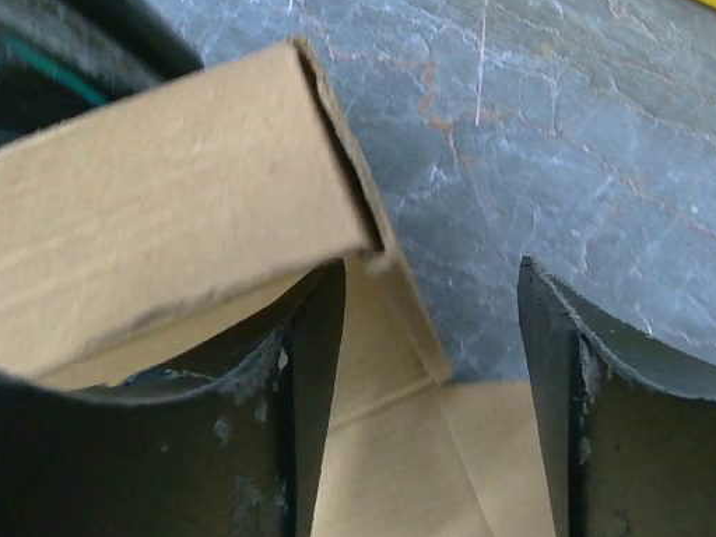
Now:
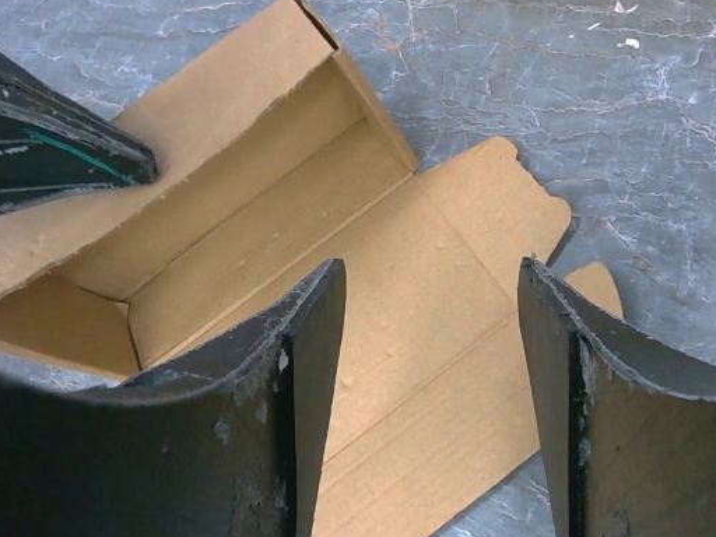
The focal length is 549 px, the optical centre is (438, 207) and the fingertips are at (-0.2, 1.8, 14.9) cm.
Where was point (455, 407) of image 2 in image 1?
out of view
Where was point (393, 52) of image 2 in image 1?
[440, 131]
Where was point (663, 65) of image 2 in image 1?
out of view
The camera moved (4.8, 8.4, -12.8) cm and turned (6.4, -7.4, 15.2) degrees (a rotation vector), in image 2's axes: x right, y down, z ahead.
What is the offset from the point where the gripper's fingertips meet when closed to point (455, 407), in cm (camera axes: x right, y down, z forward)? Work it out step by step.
Match in image 1: out of view, so can't triangulate
Estimated depth ≈ 23.1 cm
Right of the camera = (x - centre x) × depth / focal length = (455 - 438) × 23.1 / 549 = 0.7 cm
Down from the camera = (y - centre y) × depth / focal length = (407 - 207) × 23.1 / 549 = 8.4 cm
From the fingertips = (right, down, depth) - fingertips = (0.7, 8.4, 23.1) - (-0.2, 1.8, 14.9) = (0.9, 6.6, 8.2) cm
Is that point where the fingertips would close? no
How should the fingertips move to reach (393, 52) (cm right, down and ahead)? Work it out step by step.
Match in image 1: (440, 131)
Lens distortion: small
With the camera's turn undone = (440, 131) rotated by (-6.4, 7.4, -15.2) degrees = (498, 185)
Shift in y = 185 - 52 = 133 px
Pixels from centre = 185 - 207 = -22 px
Depth = (focal length × move down - pixels from centre × move ahead) / shift = (549 × 8.4 - (-22) × (-12.8)) / 133 = (4611.6 - 281.6) / 133 = 4330 / 133 = 32.6 cm
Right of the camera = (x - centre x) × depth / focal length = (393 - 438) × 32.6 / 549 = -2.7 cm
Down from the camera = (y - centre y) × depth / focal length = (52 - 207) × 32.6 / 549 = -9.2 cm
From the fingertips = (right, down, depth) - fingertips = (-2.7, -9.2, 32.6) - (-0.2, 1.8, 14.9) = (-2.5, -11.0, 17.7) cm
Is that point where the fingertips would close? no
